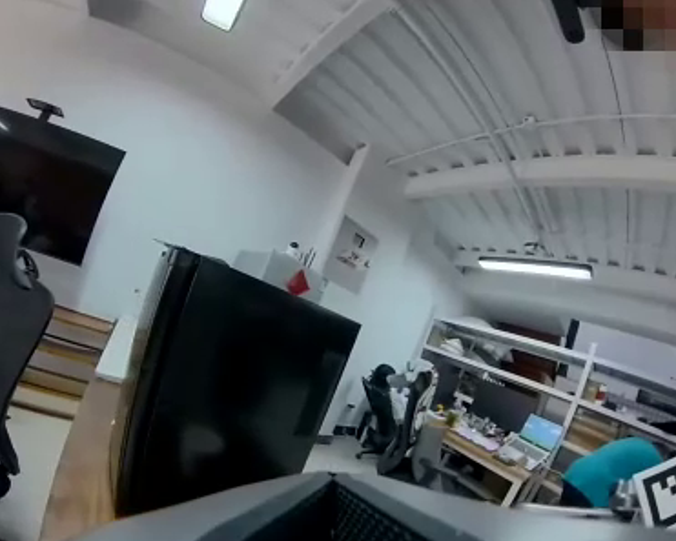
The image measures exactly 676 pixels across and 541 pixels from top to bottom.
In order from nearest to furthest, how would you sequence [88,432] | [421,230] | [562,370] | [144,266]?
[88,432] < [144,266] < [421,230] < [562,370]

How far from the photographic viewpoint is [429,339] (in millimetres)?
3469

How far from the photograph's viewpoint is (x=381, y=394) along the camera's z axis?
2303 mm

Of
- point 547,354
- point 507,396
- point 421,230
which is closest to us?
point 507,396

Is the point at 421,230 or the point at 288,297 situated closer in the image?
the point at 288,297

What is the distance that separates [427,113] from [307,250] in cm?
144.5

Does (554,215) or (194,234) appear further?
(554,215)

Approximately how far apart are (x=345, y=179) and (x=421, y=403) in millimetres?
2013

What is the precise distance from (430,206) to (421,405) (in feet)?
7.632

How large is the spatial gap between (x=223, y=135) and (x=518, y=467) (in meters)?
3.220

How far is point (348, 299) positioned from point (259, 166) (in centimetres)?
134.6

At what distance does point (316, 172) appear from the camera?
246.6 cm

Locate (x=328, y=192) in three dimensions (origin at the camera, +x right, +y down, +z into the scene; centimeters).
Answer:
(-7.9, -71.4, 254.5)

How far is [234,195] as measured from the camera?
2.044 meters

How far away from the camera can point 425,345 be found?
11.191 feet

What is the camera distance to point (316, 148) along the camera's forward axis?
2470mm

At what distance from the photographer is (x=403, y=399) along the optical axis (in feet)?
7.711

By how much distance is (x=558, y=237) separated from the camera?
2479mm

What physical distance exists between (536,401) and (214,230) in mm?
2976

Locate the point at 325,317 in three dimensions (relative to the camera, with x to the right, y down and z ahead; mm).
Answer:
(-23, 86, 500)

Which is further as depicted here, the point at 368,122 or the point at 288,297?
the point at 368,122

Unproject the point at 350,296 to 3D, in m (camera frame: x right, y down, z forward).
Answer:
(0.117, 0.227, 2.495)

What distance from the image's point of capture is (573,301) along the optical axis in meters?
2.873
